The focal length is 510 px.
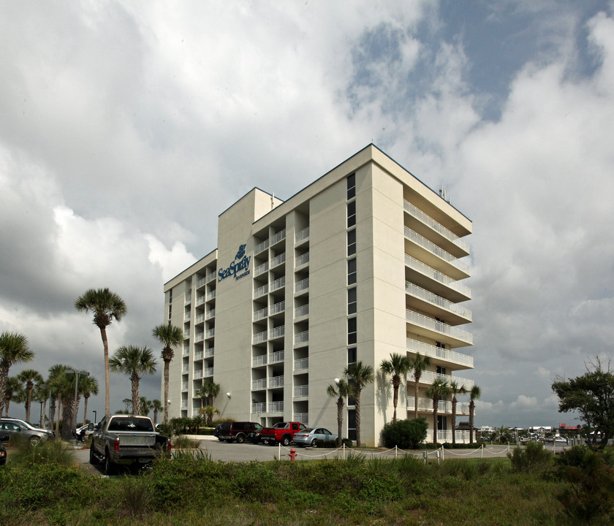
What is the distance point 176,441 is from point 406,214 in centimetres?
3283

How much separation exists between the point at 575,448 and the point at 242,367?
38109 millimetres

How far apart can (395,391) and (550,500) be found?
2429cm

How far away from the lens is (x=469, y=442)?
1799 inches

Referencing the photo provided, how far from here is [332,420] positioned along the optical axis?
38750 millimetres

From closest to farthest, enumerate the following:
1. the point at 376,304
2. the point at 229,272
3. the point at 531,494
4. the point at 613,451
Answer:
1. the point at 531,494
2. the point at 613,451
3. the point at 376,304
4. the point at 229,272

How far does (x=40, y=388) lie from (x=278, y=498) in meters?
73.4

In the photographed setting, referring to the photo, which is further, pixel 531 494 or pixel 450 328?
pixel 450 328

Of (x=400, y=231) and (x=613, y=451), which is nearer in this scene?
(x=613, y=451)

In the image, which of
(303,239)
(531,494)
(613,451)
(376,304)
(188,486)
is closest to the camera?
(188,486)

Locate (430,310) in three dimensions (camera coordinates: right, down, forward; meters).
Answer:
(11.28, 4.32, 46.62)

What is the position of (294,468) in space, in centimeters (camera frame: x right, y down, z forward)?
(-36, 581, 1438)

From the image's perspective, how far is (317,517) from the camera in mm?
10141

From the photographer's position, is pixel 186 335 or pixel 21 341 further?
pixel 186 335

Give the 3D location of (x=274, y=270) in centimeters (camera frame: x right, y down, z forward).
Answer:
(-324, 76, 5072)

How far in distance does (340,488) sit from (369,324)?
24890 mm

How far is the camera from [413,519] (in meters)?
10.3

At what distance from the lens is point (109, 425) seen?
686 inches

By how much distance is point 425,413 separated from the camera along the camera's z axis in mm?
42812

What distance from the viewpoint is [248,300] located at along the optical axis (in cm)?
5338

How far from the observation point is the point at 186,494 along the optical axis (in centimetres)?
1097

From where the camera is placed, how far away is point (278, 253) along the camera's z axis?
52250mm

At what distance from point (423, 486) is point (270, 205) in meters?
46.0
